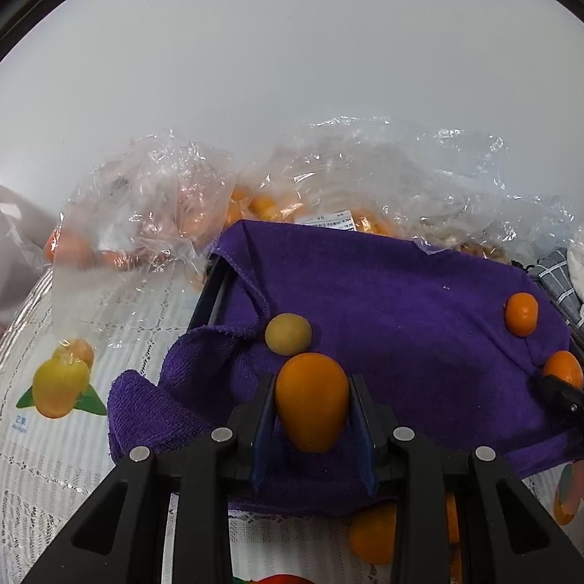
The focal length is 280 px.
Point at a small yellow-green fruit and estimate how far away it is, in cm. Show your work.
Location: (287, 331)
Opposite edges: (265, 334), (311, 334)
Apparent size = 311 - 265 = 46 px
True size ≈ 2.7 cm
Depth = focal length × true size / apparent size = 280 × 2.7 / 46 = 16.4 cm
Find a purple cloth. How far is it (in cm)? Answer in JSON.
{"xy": [414, 321], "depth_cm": 21.2}
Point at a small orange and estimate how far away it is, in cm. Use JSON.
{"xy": [521, 309], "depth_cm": 20.3}
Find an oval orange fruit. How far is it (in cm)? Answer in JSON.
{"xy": [311, 384], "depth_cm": 10.0}
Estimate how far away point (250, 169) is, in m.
0.261
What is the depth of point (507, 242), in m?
0.236
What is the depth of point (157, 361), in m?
0.155
